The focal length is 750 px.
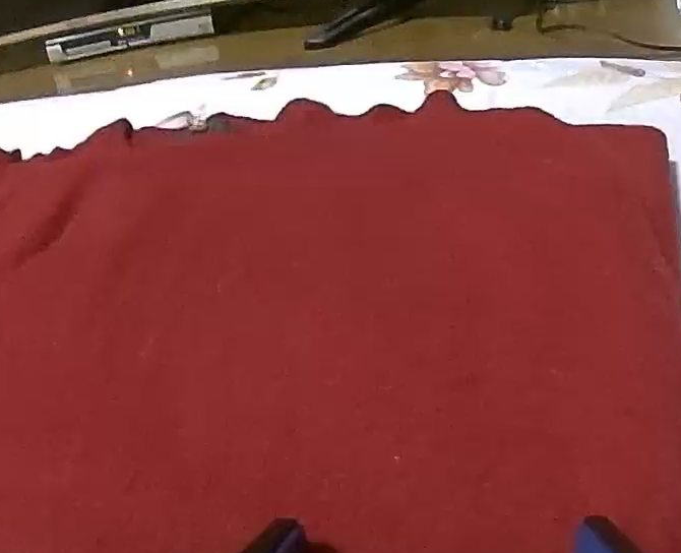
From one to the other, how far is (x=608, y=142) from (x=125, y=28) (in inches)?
35.03

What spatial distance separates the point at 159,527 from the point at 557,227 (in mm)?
165

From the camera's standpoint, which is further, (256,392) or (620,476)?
(256,392)

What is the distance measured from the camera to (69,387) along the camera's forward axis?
0.23 meters

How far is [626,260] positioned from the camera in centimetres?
23.6

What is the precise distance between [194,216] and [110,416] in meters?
0.11

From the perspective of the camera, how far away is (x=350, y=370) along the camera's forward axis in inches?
8.36

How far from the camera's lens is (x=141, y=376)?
8.97 inches

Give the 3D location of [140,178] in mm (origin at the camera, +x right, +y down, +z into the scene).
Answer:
(-94, -47, 347)

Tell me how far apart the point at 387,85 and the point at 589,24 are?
1.671 ft

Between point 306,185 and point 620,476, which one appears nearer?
point 620,476

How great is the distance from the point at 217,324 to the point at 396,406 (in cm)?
7.3

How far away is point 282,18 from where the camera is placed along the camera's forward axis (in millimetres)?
992

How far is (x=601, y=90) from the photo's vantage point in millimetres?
407

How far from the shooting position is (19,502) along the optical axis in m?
0.19

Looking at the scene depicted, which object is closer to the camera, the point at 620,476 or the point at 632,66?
the point at 620,476

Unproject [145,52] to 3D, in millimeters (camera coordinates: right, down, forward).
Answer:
(-278, -317, 1017)

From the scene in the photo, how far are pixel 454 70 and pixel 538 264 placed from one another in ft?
0.83

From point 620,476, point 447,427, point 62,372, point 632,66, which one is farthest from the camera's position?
point 632,66

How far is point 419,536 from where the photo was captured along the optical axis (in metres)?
0.16

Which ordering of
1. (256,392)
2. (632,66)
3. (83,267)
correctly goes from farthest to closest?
(632,66) → (83,267) → (256,392)

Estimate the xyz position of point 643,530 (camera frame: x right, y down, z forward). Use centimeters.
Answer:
(6.5, 5.5, 14.9)

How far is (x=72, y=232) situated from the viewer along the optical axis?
31.5 centimetres
